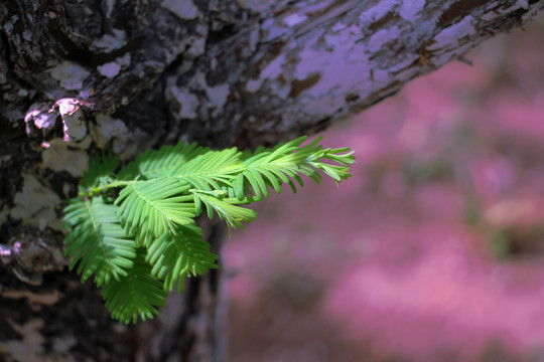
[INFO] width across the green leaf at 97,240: 0.021 m
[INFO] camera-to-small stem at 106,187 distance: 0.255 m
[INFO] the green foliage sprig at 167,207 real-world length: 0.101 m
